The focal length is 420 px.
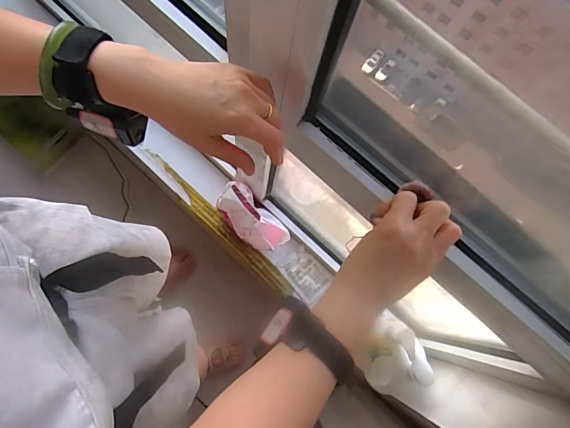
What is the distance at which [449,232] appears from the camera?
0.39m

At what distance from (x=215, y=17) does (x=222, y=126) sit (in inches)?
10.34

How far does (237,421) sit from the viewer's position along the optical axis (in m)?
0.30

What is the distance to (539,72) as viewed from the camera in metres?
0.67

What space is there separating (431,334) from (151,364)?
629mm

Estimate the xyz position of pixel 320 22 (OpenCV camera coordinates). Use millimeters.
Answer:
(24, -139, 306)

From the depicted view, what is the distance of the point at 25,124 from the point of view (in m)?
1.38

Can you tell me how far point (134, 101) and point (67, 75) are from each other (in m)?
0.05

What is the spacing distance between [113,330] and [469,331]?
70.6 cm

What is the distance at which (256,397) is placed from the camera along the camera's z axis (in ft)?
1.03

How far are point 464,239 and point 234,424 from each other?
288 millimetres

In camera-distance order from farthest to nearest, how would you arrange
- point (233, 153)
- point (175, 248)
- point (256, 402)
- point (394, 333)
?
point (175, 248) > point (394, 333) > point (233, 153) > point (256, 402)

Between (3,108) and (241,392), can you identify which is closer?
(241,392)

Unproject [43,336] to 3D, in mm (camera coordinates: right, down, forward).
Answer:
(-158, 80, 257)

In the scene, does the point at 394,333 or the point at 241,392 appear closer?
the point at 241,392

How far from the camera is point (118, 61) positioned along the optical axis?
31.2 cm

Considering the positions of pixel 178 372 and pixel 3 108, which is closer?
pixel 178 372

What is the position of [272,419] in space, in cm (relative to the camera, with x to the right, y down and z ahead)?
(-1.0, 14.9, 29.9)

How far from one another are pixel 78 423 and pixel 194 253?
1.10 m

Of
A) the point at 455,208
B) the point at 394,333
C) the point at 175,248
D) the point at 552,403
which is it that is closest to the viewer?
the point at 455,208

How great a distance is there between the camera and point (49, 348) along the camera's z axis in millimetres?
256

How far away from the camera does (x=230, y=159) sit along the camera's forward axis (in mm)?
367

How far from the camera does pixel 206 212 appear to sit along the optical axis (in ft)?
3.29
